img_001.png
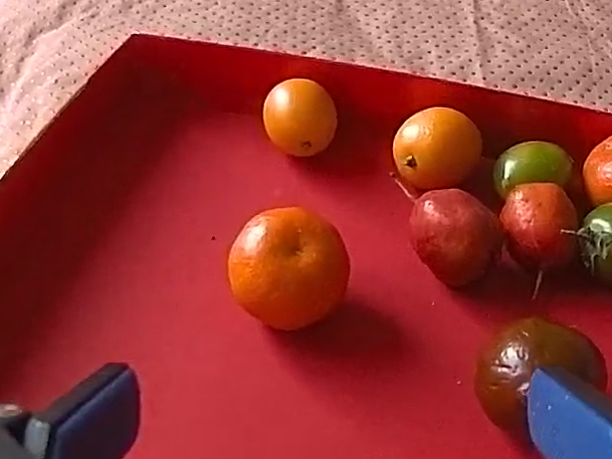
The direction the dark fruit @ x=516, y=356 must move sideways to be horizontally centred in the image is left.
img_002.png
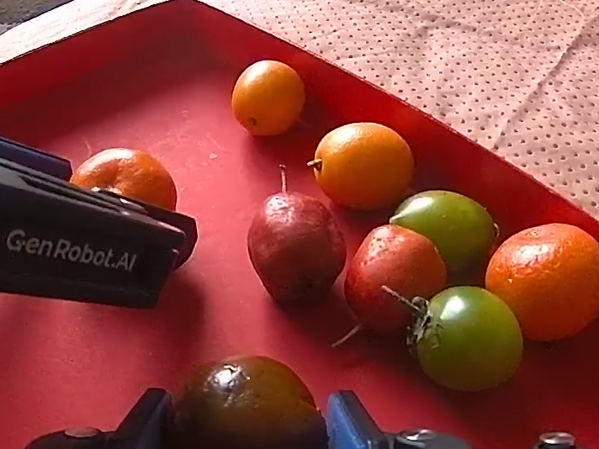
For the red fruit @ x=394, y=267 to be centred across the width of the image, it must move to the left.
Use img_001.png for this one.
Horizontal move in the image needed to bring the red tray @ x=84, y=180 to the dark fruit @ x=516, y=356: right.
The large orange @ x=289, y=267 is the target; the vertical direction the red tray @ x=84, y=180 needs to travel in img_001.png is down.
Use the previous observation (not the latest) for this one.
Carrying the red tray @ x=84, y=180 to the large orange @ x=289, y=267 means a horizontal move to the right in the frame.
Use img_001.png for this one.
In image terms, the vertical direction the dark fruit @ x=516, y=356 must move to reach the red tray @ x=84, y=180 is up.
